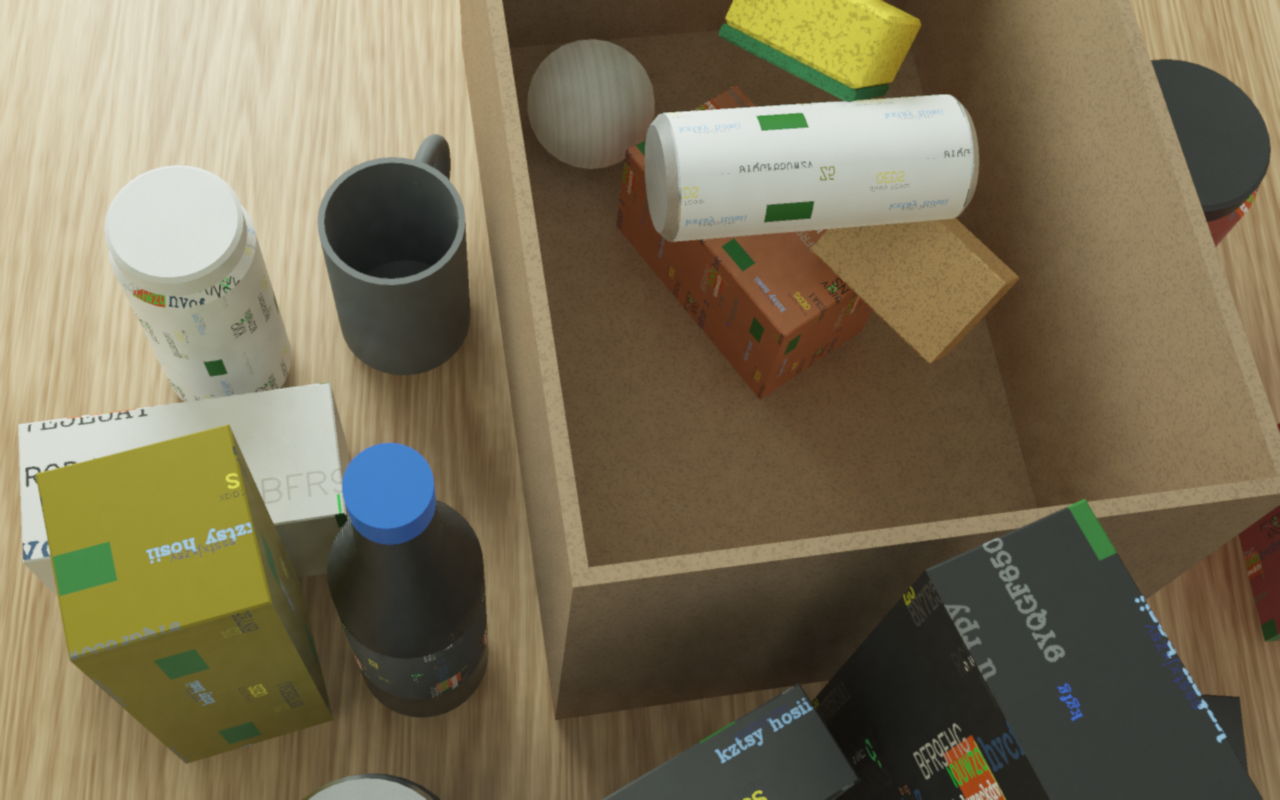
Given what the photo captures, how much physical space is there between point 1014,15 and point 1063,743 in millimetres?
416

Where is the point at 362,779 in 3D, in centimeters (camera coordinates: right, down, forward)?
(-10.9, 14.9, 59.4)

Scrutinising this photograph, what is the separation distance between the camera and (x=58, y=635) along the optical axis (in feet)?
2.299

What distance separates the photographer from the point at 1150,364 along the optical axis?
2.046 feet

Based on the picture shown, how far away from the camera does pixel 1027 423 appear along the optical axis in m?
0.761

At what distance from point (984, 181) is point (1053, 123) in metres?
0.092

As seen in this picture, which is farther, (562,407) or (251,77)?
(251,77)

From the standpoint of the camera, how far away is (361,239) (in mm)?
750

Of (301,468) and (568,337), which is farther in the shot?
(568,337)

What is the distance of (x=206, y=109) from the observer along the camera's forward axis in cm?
81.8

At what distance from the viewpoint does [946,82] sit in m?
0.818

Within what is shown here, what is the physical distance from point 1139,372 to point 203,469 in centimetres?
37.8

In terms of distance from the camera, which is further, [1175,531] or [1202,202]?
[1202,202]

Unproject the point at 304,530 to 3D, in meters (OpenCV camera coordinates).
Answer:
(-0.146, 0.057, 0.661)

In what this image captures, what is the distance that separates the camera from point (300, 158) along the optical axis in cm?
81.1

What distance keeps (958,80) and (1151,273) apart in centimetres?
22.3

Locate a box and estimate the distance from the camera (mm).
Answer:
(919,278), 678 mm

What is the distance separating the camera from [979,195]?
789mm
